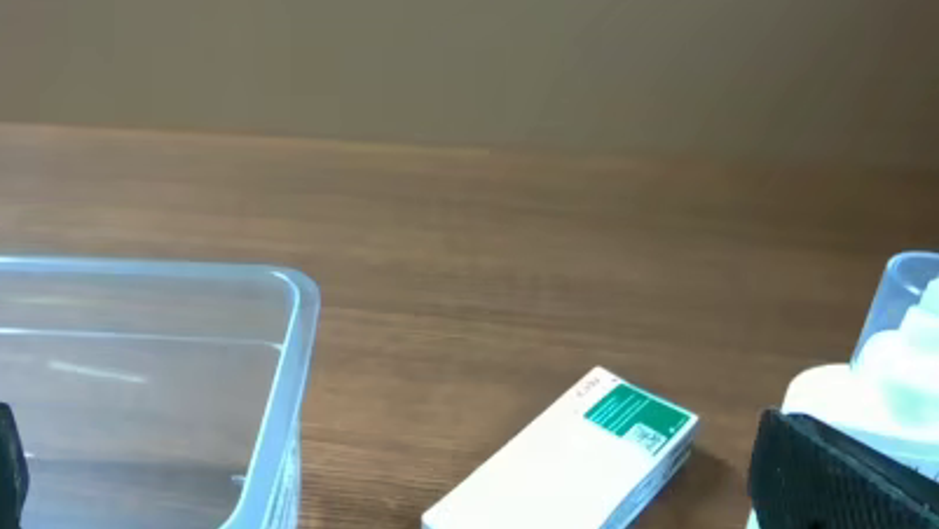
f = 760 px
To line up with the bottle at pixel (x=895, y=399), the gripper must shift right.
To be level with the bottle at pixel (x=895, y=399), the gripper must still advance 10.3 centimeters.
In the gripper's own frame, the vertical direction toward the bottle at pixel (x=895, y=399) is down.
